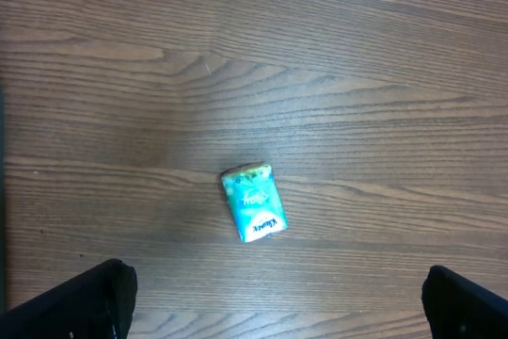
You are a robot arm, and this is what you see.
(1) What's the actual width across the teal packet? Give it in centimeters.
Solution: Roughly 5.0cm.
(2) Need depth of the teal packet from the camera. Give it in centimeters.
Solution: Roughly 31.0cm.
